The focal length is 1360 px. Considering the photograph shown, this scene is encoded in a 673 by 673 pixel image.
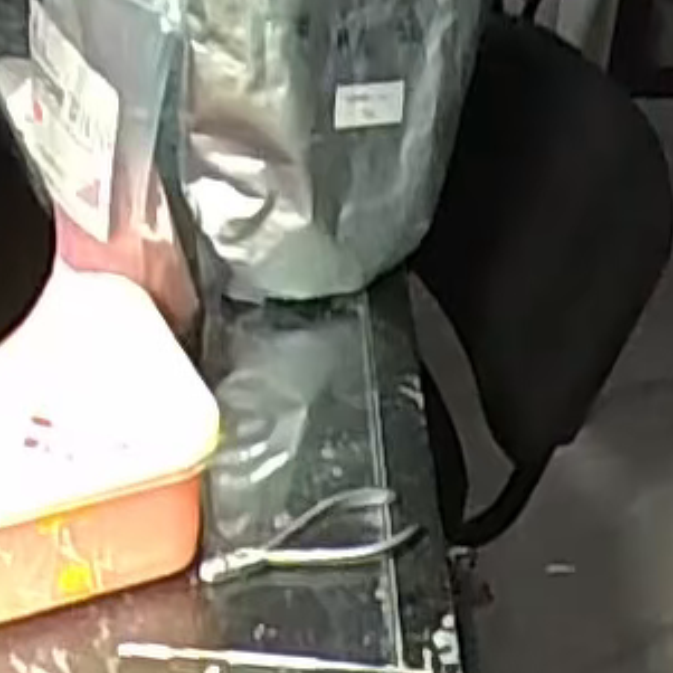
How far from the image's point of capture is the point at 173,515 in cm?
70.3

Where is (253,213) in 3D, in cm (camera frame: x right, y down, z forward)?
(-5.3, -7.8, 90.1)

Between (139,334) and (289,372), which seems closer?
(139,334)

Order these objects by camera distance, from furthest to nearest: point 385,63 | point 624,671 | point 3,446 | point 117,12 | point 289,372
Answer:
point 624,671 > point 289,372 > point 385,63 > point 117,12 > point 3,446

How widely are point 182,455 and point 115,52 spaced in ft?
0.81

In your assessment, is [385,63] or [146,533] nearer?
[146,533]

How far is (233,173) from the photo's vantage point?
0.89m

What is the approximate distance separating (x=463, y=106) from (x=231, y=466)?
0.32m

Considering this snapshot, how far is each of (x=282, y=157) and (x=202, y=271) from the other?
0.10 meters

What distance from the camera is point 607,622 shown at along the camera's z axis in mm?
1781

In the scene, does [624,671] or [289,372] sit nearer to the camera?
[289,372]

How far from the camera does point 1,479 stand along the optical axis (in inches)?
26.18

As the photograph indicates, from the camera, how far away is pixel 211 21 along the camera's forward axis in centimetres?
83.6

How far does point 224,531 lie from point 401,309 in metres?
0.24

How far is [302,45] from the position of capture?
853 mm

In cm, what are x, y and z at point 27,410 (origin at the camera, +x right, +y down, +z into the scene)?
(-15.5, 3.8, 69.6)

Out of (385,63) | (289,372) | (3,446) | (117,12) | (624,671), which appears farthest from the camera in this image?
(624,671)

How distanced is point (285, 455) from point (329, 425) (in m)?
0.17

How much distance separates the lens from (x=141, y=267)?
0.83 m

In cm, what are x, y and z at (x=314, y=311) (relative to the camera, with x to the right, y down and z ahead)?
(-1.5, -1.6, 95.8)

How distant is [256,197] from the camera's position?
2.935 ft

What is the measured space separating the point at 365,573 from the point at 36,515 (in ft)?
0.60

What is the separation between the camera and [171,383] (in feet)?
2.33
